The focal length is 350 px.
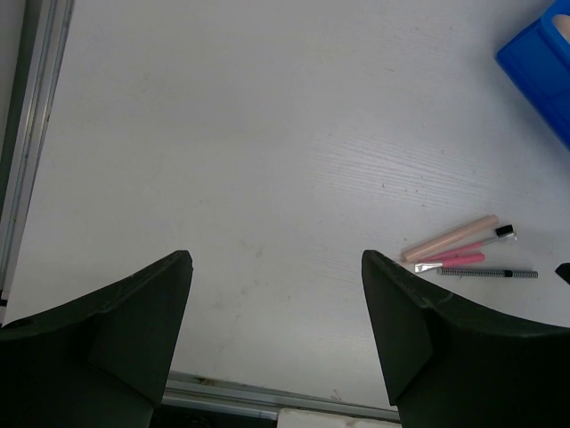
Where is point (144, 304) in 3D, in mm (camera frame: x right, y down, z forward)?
(-42, 25, 102)

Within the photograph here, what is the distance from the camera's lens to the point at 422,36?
1.451 ft

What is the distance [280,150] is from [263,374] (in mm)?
277

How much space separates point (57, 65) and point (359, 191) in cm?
39.8

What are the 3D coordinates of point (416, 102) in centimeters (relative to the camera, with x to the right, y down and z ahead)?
(16.4, -14.8, 44.1)

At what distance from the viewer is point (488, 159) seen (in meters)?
0.446

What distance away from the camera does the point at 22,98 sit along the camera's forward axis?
0.418 m

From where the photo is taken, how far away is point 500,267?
446 mm

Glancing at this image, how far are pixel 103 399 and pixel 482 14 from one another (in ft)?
1.843

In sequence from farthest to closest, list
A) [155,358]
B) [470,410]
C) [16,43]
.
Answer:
[16,43] > [155,358] > [470,410]

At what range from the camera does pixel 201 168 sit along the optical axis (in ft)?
1.394

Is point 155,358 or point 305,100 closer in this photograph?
point 155,358

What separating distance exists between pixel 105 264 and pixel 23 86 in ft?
0.781

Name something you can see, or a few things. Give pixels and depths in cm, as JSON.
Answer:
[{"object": "worktop", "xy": [267, 134], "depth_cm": 43.0}]

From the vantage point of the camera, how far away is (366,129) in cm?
43.7

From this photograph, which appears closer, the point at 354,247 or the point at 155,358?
the point at 155,358

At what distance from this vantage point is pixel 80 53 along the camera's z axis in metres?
0.416

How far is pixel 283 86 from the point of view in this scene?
43.2 centimetres
